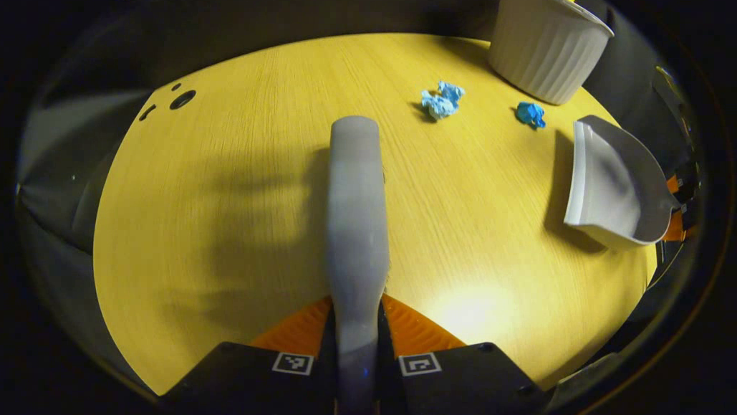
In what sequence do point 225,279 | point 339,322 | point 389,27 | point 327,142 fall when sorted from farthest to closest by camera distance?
point 389,27 → point 327,142 → point 225,279 → point 339,322

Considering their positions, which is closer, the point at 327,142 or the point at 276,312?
the point at 276,312

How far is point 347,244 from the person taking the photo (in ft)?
0.36

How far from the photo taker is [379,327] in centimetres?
9.8

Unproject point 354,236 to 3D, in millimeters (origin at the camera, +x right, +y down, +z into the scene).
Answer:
(-7, 16, 111)

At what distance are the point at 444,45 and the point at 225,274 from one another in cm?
52.2

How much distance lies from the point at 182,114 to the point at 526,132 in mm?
476

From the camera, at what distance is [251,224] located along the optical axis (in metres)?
0.17

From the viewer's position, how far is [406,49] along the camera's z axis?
297 millimetres

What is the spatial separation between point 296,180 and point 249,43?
33.4cm

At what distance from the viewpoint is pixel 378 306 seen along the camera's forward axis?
0.12 metres

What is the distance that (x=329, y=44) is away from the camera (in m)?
0.30

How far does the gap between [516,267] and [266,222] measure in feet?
0.69

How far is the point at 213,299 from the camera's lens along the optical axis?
136mm

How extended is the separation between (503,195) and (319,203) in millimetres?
164

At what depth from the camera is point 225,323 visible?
126mm

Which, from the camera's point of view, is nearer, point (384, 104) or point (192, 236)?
point (192, 236)

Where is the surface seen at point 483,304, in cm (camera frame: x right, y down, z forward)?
(8.9, 8.6, 14.6)

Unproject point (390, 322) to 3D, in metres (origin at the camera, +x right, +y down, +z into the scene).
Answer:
(0.012, 0.066, 0.102)

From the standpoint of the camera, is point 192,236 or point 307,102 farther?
point 307,102

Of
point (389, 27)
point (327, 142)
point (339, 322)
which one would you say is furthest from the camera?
point (389, 27)

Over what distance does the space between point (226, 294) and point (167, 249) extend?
84mm

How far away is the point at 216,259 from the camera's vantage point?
151 millimetres
